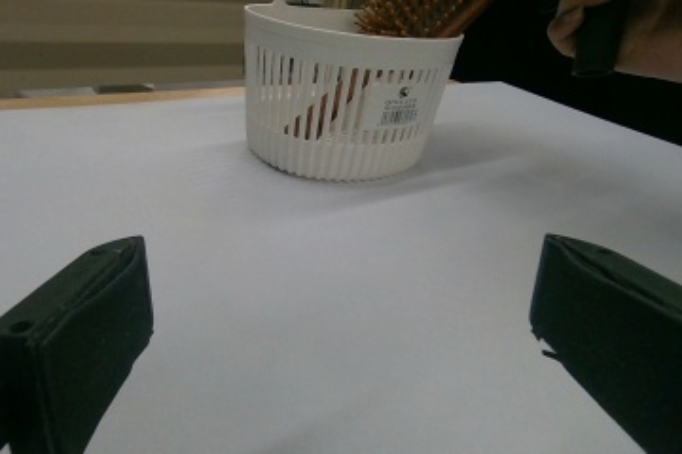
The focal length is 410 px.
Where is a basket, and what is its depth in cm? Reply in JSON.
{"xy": [340, 104], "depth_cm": 26.3}
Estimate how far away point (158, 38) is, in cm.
132.6
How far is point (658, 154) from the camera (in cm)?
43.1
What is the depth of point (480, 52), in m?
1.10
